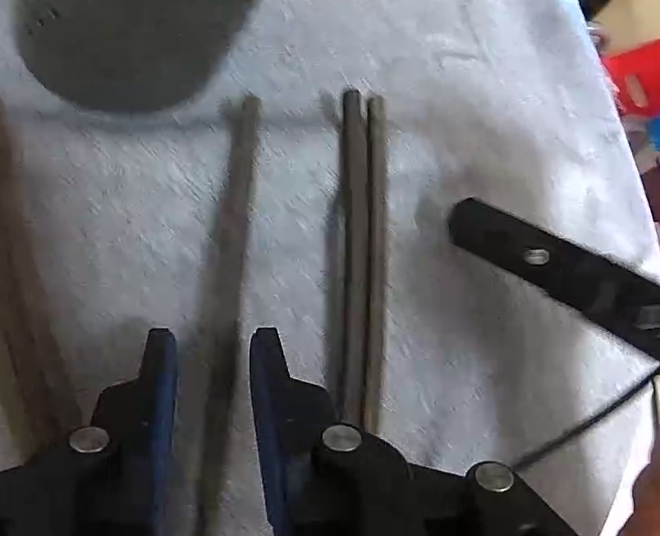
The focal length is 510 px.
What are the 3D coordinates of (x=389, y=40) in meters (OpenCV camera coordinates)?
(0.032, -0.104, 0.219)

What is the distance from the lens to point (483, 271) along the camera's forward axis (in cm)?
20.5

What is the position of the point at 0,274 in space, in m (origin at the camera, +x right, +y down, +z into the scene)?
(-0.080, 0.003, 0.105)

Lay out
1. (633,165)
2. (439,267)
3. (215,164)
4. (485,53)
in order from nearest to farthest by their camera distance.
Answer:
(215,164), (439,267), (485,53), (633,165)

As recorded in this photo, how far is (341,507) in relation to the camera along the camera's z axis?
2.92 inches

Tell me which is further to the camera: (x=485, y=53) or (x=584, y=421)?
(x=485, y=53)

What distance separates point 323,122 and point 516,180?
116 mm

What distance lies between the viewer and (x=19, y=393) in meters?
0.10

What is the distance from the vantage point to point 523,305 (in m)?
0.21

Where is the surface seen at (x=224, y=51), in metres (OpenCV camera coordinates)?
(-0.031, -0.067, 0.143)

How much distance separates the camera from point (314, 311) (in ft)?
0.51

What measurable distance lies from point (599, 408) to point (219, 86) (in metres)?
0.24

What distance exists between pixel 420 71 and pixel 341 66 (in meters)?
0.05

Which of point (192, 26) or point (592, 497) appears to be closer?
point (192, 26)

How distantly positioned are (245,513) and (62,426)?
2.14 inches

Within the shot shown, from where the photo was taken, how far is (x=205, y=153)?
0.484 ft

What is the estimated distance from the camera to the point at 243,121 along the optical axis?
0.521 ft

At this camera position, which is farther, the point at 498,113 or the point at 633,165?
the point at 633,165

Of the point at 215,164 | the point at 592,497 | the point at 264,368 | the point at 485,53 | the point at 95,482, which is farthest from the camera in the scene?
the point at 485,53

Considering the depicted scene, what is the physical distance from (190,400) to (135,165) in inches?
2.68

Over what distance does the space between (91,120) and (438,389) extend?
14.5 cm

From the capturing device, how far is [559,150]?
0.913ft

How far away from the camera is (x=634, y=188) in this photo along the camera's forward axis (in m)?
0.32
